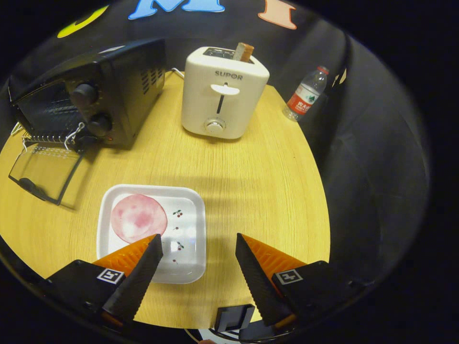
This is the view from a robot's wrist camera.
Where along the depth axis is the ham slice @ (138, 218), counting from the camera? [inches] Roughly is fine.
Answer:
The camera is 7in from the ham slice @ (138, 218).
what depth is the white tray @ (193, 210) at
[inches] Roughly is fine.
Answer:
Estimated at 8in.
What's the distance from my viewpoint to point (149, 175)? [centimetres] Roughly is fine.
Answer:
Roughly 21cm from the viewpoint.
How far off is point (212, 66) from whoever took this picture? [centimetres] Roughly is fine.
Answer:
Maybe 17cm.
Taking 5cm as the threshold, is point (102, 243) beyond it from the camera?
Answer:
Yes
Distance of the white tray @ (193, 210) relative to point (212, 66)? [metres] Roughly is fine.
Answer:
It's about 0.23m.
